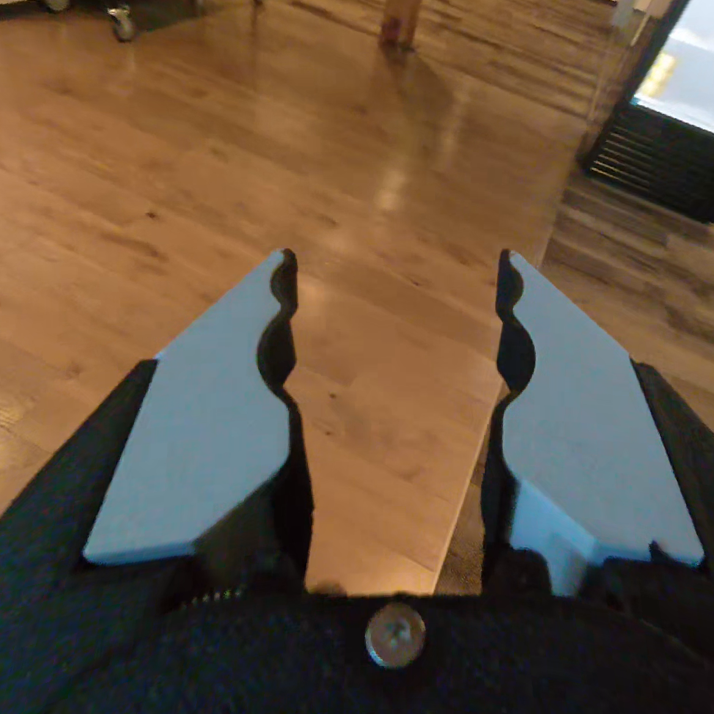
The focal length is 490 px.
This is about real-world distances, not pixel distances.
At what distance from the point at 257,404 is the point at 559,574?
52 millimetres

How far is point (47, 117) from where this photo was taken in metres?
1.98

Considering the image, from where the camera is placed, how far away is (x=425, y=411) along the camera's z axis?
141.8 cm

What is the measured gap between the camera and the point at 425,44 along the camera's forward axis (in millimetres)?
3341

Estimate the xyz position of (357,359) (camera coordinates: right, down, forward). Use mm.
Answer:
(15, -4, 1492)

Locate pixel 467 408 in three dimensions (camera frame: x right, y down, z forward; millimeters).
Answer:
(337, 141, 1449)

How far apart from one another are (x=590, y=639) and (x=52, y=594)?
0.197ft

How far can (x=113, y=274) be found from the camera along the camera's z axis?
5.034ft

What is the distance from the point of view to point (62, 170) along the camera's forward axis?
5.870ft

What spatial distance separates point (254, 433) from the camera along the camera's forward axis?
81 millimetres

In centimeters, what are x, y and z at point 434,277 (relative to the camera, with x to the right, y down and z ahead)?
(30.0, -30.2, 177.8)

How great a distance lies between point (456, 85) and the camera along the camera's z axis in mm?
2956

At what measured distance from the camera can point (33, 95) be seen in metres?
2.05

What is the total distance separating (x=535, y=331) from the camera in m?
0.10
